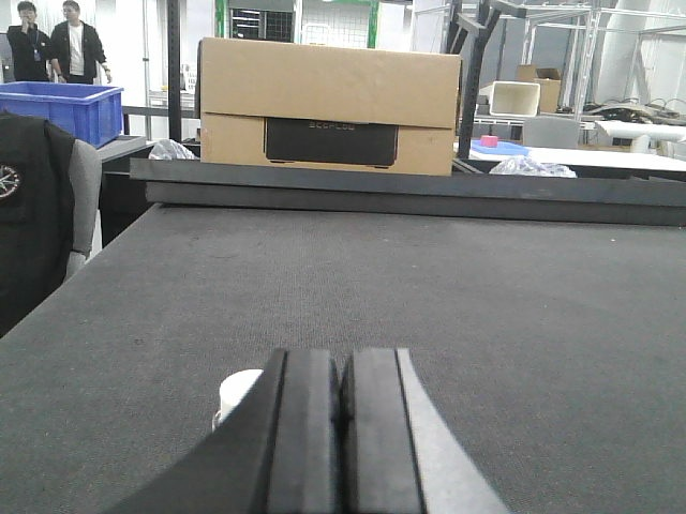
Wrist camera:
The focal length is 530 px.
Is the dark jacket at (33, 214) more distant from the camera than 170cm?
no

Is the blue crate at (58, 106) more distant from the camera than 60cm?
yes

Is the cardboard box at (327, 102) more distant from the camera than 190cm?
no

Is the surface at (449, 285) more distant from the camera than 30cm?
yes

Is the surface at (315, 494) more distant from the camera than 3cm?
yes

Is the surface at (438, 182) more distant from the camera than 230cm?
no

